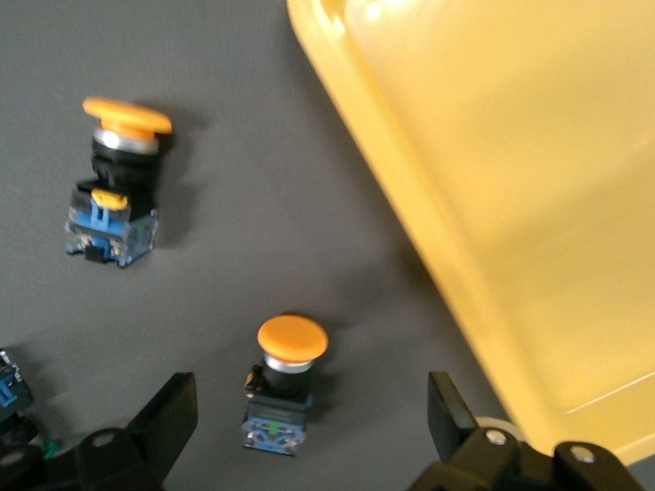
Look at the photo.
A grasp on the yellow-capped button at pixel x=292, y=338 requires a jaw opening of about 4cm.
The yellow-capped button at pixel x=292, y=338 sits 23cm from the camera.
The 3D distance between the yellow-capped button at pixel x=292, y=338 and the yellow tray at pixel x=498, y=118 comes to 16cm.
